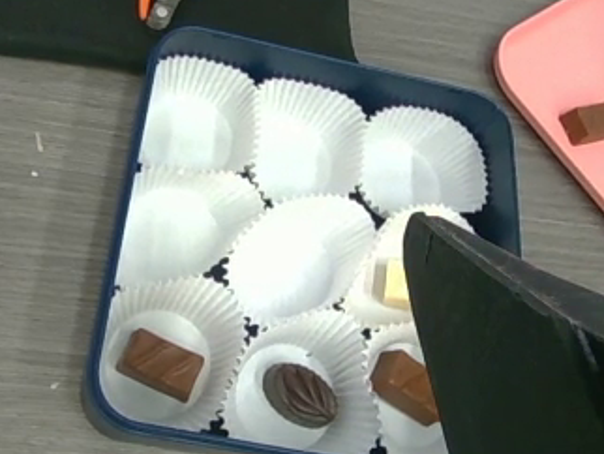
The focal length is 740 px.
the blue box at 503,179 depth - 37.7 centimetres.
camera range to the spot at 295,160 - 37.7 centimetres.
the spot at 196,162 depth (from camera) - 37.1 centimetres.
